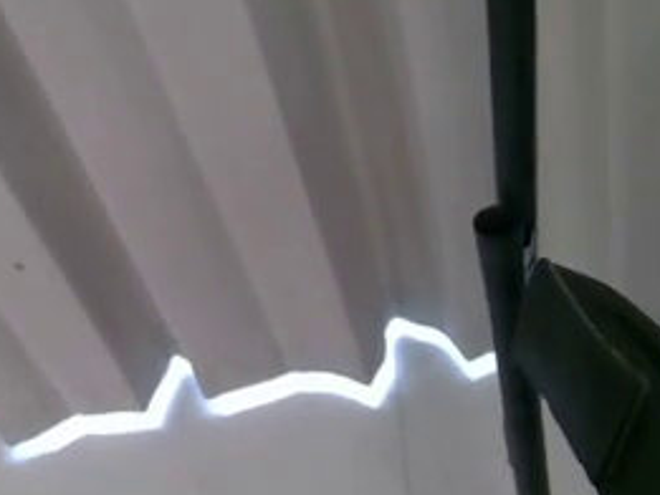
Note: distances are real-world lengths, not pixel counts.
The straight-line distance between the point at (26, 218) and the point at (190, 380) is 43.3 cm.
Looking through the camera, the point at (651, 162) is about 108.2 cm away.
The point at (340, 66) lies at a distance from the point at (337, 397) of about 53.2 cm.
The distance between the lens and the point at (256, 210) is 108.7 cm.
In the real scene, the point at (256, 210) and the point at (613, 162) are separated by 42.3 cm, point to point.
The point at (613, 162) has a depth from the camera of 107.8 cm.
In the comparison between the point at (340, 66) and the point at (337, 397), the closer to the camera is the point at (340, 66).
